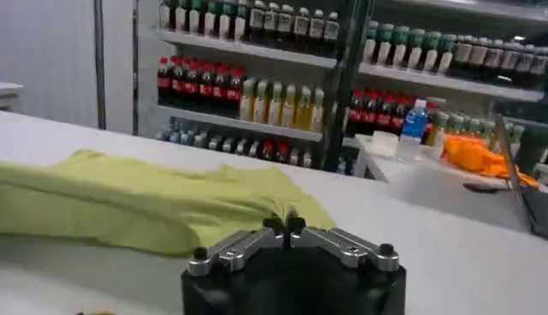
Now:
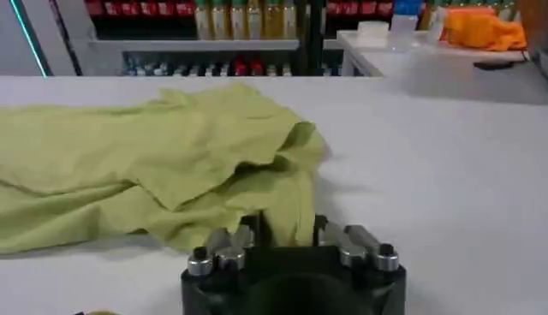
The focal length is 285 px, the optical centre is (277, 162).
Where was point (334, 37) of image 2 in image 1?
[352, 137]
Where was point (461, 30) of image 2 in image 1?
[457, 154]
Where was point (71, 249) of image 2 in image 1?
[167, 268]
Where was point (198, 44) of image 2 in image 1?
[238, 122]
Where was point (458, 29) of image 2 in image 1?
[455, 152]
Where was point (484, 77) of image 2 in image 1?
[470, 197]
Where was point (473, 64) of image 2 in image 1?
[463, 185]
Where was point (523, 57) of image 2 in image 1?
[507, 186]
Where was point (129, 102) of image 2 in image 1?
[194, 169]
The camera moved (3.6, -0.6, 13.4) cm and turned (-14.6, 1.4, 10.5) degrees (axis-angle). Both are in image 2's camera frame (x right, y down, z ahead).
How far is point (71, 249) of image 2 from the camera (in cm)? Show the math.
In image 1: (167, 268)
Lens distortion: small
With the camera's turn undone = (167, 268) rotated by (14.6, -1.4, -10.5) degrees = (180, 209)
Disparity in x = 180 - 71 = 109 px
Pixels from centre = 180 - 277 = -97 px
Depth = (focal length × move right - pixels from centre × move ahead) / disparity = (285 × 3.6 - (-97) × 13.4) / 109 = (1026 - (-1299.8)) / 109 = 2325.8 / 109 = 21.3 cm
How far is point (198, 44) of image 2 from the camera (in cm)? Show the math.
In image 1: (238, 122)
Lens distortion: small
With the camera's turn undone = (238, 122) rotated by (14.6, -1.4, -10.5) degrees = (214, 53)
Disparity in x = 214 - 198 = 16 px
Pixels from centre = 214 - 277 = -63 px
Depth = (focal length × move right - pixels from centre × move ahead) / disparity = (285 × 3.6 - (-63) × 13.4) / 16 = (1026 - (-844.2)) / 16 = 1870.2 / 16 = 116.9 cm
